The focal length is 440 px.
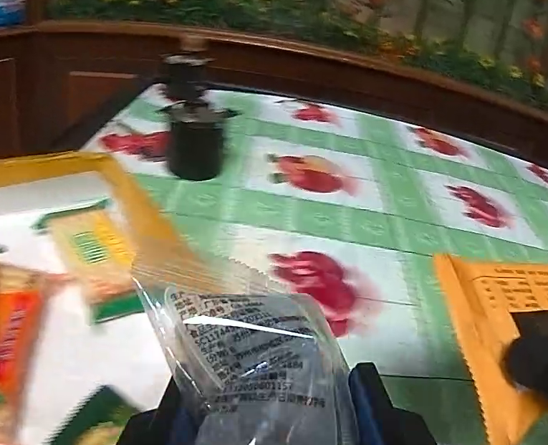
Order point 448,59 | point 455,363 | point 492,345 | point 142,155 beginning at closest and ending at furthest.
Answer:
1. point 492,345
2. point 455,363
3. point 142,155
4. point 448,59

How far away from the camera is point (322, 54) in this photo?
1225 millimetres

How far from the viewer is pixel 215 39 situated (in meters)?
1.191

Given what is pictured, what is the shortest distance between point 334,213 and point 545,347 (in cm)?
27.6

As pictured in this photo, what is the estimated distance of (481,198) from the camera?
0.499 metres

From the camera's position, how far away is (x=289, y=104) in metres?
0.647

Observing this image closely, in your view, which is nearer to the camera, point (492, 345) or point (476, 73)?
point (492, 345)

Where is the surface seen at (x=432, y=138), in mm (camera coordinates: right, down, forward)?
(243, -132, 641)

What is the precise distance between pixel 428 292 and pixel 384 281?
0.123ft

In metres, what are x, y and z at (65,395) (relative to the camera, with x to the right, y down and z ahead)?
(-0.105, 0.085, 0.190)

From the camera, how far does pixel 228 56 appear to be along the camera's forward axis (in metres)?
1.228

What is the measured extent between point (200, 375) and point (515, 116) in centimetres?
152.7

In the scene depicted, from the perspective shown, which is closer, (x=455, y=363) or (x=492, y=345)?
(x=492, y=345)

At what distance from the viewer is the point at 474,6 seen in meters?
1.226

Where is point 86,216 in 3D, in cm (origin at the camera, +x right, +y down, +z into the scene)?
(-12.8, -0.6, 28.2)

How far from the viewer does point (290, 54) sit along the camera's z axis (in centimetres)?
123.2

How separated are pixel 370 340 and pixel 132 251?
16.1cm

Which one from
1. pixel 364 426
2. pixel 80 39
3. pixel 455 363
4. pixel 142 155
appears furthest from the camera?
pixel 80 39

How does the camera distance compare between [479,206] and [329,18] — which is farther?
[329,18]

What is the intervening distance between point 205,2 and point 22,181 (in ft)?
3.685

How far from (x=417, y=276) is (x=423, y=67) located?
3.806ft

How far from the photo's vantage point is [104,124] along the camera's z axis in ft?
1.486

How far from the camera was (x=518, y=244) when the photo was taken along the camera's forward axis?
423 millimetres
